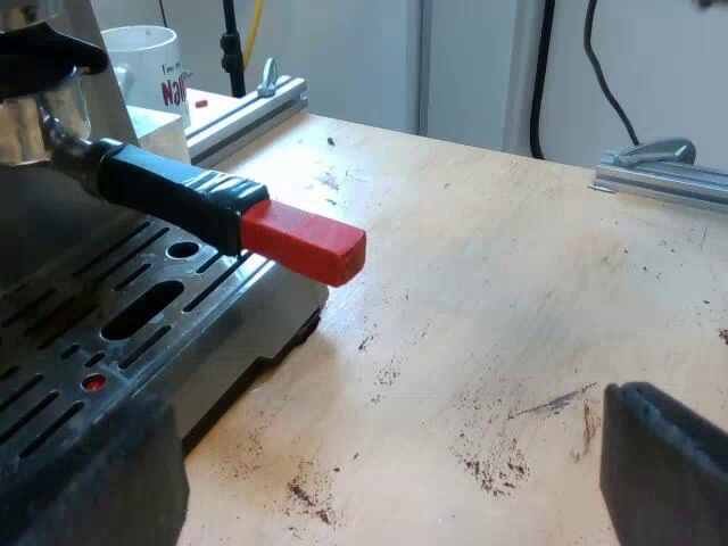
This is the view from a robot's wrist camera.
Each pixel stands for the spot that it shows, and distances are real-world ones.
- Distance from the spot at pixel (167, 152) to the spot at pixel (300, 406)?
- around 24.8 centimeters
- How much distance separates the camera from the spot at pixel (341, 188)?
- around 60.9 centimeters
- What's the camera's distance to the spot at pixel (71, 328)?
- around 36.2 centimeters
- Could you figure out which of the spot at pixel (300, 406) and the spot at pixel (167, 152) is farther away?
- the spot at pixel (167, 152)
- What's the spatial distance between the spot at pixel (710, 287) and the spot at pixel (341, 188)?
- around 30.4 centimeters
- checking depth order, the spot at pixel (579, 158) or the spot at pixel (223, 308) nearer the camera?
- the spot at pixel (223, 308)
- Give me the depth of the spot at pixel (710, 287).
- around 48.6 centimeters
